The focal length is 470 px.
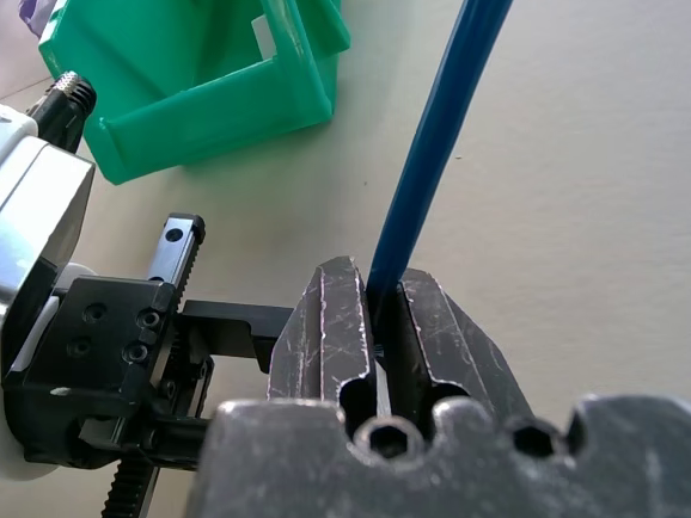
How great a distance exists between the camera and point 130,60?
24.2 cm

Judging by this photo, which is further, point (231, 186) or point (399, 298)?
point (231, 186)

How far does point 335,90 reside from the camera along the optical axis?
225 millimetres

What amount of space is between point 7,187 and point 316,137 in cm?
14.4

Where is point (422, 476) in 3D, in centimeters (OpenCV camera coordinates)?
(0.8, 2.2, 4.7)

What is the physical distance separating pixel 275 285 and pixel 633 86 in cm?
15.0

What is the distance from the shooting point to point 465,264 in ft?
0.535

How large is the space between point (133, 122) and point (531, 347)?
0.622 feet

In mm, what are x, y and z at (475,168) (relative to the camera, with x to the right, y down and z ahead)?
(48, -34, 177)

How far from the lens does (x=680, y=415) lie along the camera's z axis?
0.053 meters

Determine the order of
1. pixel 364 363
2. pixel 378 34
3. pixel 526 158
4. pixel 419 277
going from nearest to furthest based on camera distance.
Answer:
pixel 364 363
pixel 419 277
pixel 526 158
pixel 378 34

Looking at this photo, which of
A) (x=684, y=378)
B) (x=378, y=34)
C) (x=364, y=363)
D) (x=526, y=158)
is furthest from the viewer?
(x=378, y=34)

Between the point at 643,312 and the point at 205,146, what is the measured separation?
180 millimetres

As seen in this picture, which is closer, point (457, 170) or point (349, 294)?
point (349, 294)

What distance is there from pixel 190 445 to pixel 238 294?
93 millimetres

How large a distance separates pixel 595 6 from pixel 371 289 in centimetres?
16.6

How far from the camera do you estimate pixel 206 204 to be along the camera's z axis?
0.239m

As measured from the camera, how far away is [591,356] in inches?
5.26

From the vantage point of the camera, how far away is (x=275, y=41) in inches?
7.08

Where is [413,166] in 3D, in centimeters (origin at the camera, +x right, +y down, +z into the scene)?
(1.1, -1.5, 7.6)

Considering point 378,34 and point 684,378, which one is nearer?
point 684,378

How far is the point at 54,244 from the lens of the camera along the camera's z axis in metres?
0.104

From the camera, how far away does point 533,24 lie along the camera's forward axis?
0.631ft
